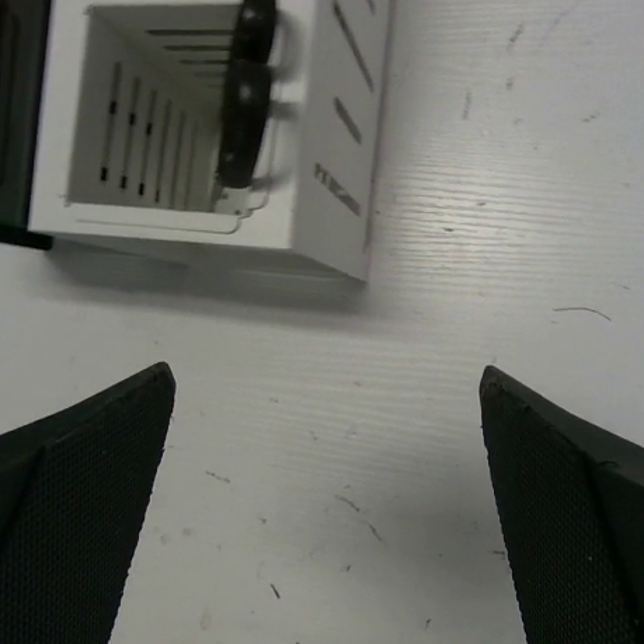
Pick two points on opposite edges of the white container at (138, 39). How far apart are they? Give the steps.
Actual size ~ 15.0 cm
Opposite edges: (44, 91), (377, 125)
Apparent size = sqrt((377 - 44)**2 + (125 - 91)**2) = 335 px
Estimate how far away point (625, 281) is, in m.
0.279
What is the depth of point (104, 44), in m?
0.213
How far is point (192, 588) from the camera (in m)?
0.328
